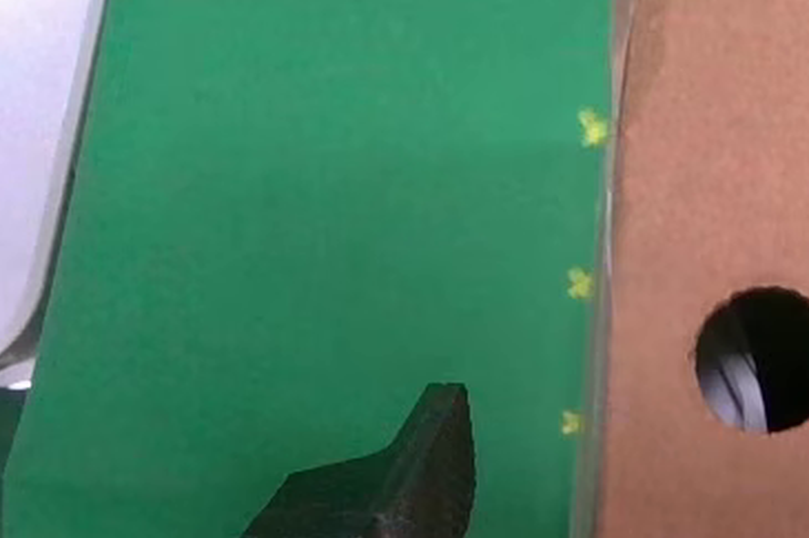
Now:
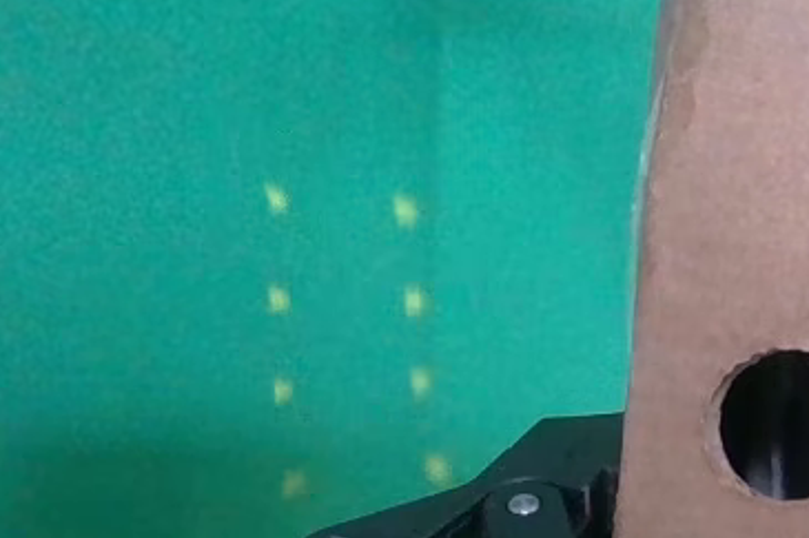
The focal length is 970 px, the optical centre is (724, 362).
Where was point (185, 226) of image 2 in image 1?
[447, 178]
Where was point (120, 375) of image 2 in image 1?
[344, 388]
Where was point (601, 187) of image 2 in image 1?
out of view
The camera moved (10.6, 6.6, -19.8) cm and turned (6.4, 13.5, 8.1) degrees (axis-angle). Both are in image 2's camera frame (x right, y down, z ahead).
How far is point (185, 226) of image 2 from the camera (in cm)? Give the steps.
Same point in image 1: (447, 178)
Lens distortion: small
Without the rotation = (447, 178) rotated by (-6.4, -13.5, -8.1) degrees = (164, 337)
Shift in y = 337 − 226 = 111 px
Pixels from centre = 337 − 362 = -25 px
Depth = (focal length × move down − pixels from centre × move ahead) / shift = (970 × 6.6 − (-25) × (-19.8)) / 111 = (6402 − 495) / 111 = 5907 / 111 = 53.2 cm
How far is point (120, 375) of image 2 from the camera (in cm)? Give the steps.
Same point in image 1: (344, 388)
Lens distortion: small
Without the rotation = (344, 388) rotated by (-6.4, -13.5, -8.1) degrees = (58, 588)
Shift in y = 588 − 375 = 213 px
Pixels from centre = 588 − 362 = 226 px
Depth = (focal length × move down − pixels from centre × move ahead) / shift = (970 × 6.6 − 226 × (-19.8)) / 213 = (6402 − (-4474.8)) / 213 = 10876.8 / 213 = 51.1 cm
